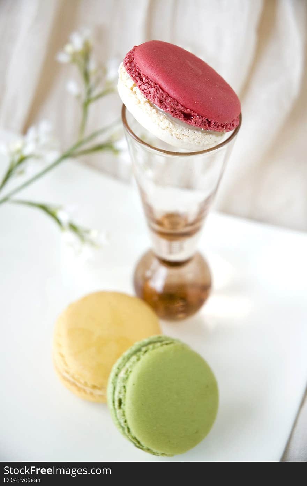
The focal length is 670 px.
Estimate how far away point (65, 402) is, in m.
0.294
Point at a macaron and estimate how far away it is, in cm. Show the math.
Position in the image: (177, 96)
Edge pixels: (124, 60), (230, 131)
Apparent size = √((230 − 124)² + (131 − 60)²) = 128 px
True size ≈ 4.4 cm
Depth = focal length × true size ÷ apparent size = 670 × 4.4 ÷ 128 = 23.0 cm
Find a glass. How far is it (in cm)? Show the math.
Position in the image: (174, 217)
Edge pixels: (172, 146), (175, 320)
Apparent size = √((175 − 172)² + (320 − 146)²) = 174 px
True size ≈ 7.7 cm
Depth = focal length × true size ÷ apparent size = 670 × 7.7 ÷ 174 = 29.6 cm
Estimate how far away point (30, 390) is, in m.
0.297
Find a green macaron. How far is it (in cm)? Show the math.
Position in the image: (162, 395)
Edge pixels: (143, 340), (182, 452)
Apparent size = √((182 − 143)² + (452 − 340)²) = 119 px
True size ≈ 4.7 cm
Depth = focal length × true size ÷ apparent size = 670 × 4.7 ÷ 119 = 26.5 cm
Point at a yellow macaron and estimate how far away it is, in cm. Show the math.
Position in the image: (98, 339)
Edge pixels: (62, 382), (132, 297)
Apparent size = √((132 − 62)² + (382 − 297)²) = 110 px
True size ≈ 4.7 cm
Depth = focal length × true size ÷ apparent size = 670 × 4.7 ÷ 110 = 28.6 cm
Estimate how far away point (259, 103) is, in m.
0.384
